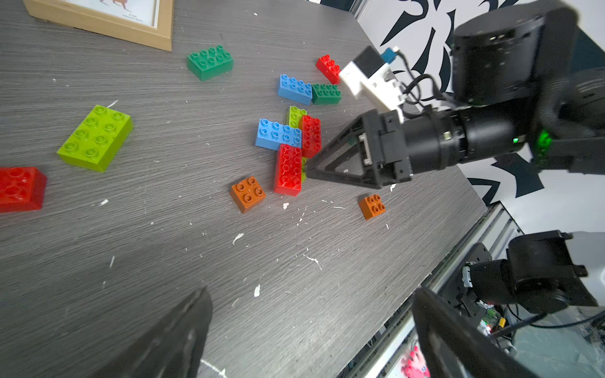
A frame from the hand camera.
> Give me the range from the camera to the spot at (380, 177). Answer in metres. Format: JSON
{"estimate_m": 0.206}
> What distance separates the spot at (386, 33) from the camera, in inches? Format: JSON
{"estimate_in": 27.8}
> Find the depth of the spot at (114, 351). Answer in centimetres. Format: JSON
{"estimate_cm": 17.2}
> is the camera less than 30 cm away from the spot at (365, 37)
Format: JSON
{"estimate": false}
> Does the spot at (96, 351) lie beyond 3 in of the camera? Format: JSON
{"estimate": true}
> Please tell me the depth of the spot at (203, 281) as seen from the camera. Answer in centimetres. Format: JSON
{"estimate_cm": 22.0}
